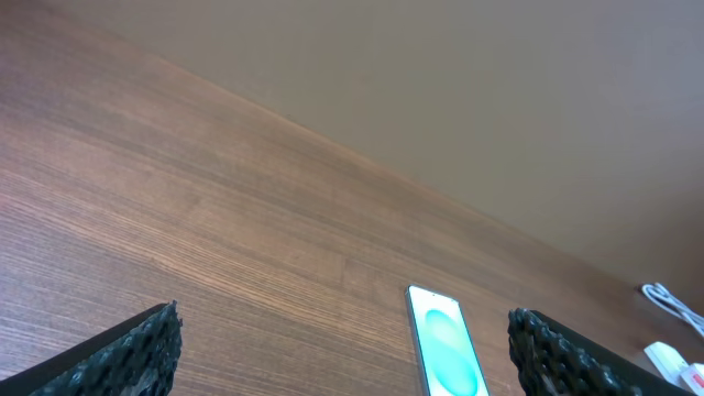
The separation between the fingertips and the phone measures 28.1 centimeters.
